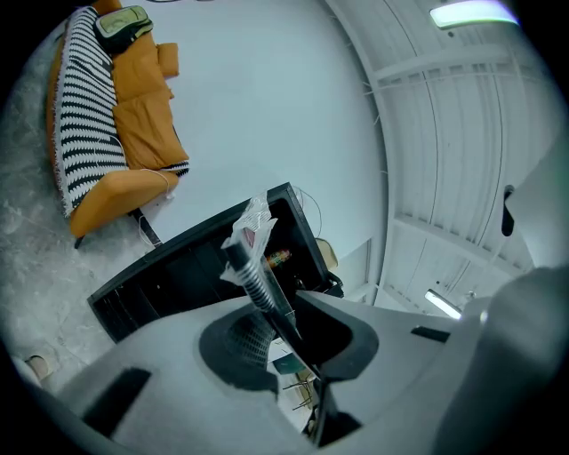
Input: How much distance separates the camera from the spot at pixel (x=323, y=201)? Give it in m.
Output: about 1.30m
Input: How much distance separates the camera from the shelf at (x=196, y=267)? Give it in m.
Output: about 0.57m
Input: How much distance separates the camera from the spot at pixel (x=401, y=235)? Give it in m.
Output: about 1.85m
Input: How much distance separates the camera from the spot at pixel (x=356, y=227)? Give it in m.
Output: about 1.65m
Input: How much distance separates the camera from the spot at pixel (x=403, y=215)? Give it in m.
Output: about 1.69m
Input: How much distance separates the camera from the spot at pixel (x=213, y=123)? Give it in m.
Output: about 0.74m
